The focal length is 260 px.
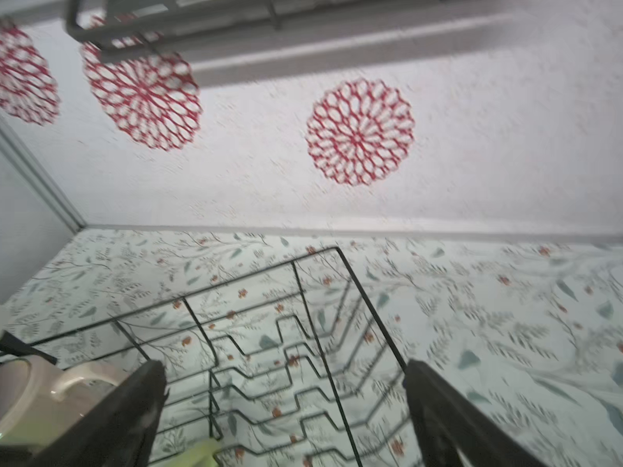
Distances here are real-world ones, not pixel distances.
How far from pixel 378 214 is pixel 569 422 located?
34.3 cm

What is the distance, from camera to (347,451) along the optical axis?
292 millimetres

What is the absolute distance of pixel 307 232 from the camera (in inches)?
21.07

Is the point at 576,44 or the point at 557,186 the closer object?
the point at 576,44

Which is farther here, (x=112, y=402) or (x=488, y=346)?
(x=488, y=346)

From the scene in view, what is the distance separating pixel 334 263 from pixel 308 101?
256 mm

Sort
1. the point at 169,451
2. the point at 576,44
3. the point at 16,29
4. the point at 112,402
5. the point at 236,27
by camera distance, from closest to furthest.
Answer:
the point at 112,402 → the point at 236,27 → the point at 169,451 → the point at 576,44 → the point at 16,29

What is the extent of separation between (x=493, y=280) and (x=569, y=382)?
0.439ft

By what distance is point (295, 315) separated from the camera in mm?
406

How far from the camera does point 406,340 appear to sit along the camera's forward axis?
0.369 m

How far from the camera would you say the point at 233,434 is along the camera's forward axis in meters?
0.306

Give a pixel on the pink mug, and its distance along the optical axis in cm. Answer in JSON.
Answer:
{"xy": [16, 404], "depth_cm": 20.7}

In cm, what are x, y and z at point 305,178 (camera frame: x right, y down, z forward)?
(-1.4, -9.9, 49.9)

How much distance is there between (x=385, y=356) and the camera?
35.6cm

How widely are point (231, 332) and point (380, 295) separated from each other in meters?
0.237

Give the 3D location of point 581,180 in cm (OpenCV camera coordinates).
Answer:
(40.9, -7.7, 44.0)

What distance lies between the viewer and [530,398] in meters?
0.316

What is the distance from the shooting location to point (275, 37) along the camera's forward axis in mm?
356
